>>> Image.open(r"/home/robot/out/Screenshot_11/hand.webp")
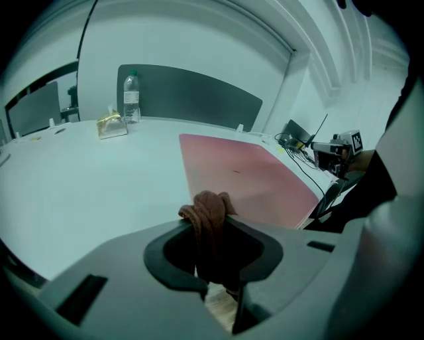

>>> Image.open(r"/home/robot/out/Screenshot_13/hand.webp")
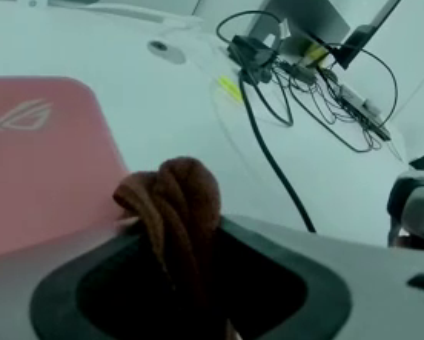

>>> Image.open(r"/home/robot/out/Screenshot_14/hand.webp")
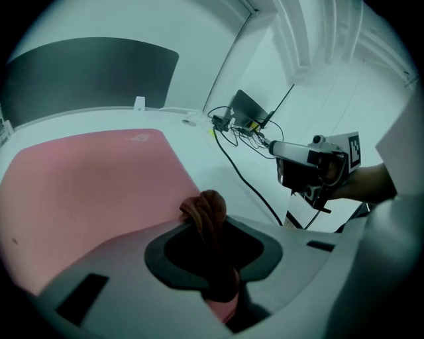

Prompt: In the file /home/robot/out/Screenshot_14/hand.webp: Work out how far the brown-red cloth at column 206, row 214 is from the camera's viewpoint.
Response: 90 mm

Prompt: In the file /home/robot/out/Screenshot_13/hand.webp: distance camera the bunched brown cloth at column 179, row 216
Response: 98 mm

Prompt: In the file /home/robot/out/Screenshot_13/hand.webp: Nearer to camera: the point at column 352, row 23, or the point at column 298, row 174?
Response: The point at column 298, row 174

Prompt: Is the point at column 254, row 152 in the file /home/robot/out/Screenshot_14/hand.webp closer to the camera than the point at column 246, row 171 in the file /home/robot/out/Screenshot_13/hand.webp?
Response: Nope

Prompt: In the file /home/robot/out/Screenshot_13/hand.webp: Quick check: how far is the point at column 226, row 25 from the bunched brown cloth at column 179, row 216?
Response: 692 mm

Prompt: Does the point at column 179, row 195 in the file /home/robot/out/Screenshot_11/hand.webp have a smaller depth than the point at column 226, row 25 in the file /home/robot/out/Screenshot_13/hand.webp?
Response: Yep

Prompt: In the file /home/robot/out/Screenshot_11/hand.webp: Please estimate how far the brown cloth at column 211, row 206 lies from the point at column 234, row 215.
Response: 28 mm

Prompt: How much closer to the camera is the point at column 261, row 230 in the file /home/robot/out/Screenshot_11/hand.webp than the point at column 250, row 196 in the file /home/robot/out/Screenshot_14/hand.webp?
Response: 160 mm

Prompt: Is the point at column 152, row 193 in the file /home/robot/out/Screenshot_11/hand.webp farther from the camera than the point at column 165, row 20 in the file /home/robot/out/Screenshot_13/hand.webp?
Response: Nope

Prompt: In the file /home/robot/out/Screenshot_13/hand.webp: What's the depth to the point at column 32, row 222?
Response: 109 mm

